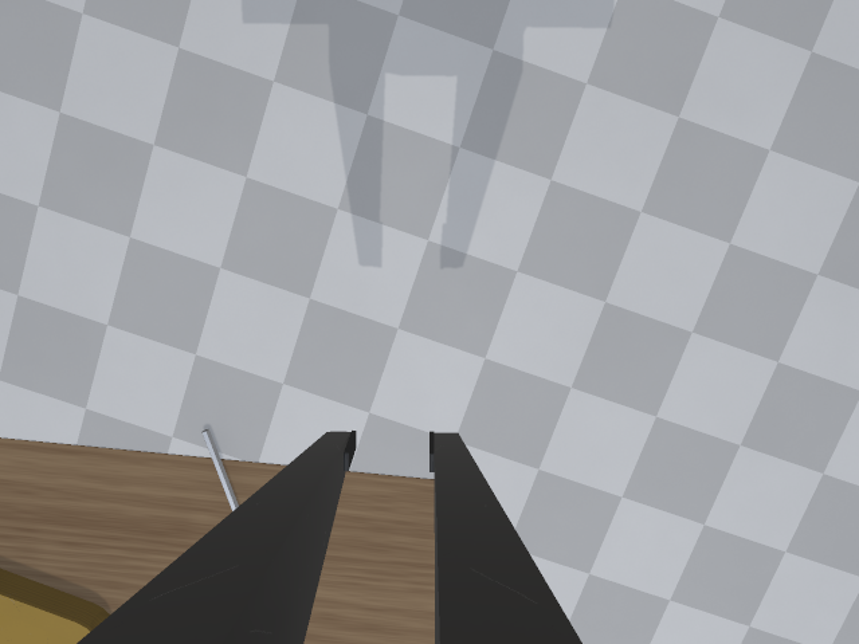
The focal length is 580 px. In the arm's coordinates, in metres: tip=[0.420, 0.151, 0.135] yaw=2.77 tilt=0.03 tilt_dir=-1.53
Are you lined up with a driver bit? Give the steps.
Driver bit: pixel (220, 468)
Spot straight below the gripper: (405, 378)
Error right in the image ≈ -0.072 m
Error up in the image ≈ -0.037 m
Image right, in the arm's axes = (cos(yaw), sin(yaw)) = (cos(2.77), sin(2.77)) = (-0.932, 0.363)
Image up, in the arm's axes = (-sin(yaw), cos(yaw)) = (-0.363, -0.932)
Move = error right × image right + error up × image up = -0.072 × (-0.932, 0.363) + (-0.037) × (-0.363, -0.932) = (0.081, 0.008) m
New position = tip + move = (0.420, 0.151) + (0.081, 0.008) = (0.501, 0.159) m
Distance to move = √(0.081² + 0.008²) = 0.081 m
Lined up (within 0.02 m)? 0.081 ≥ 0.02, so no
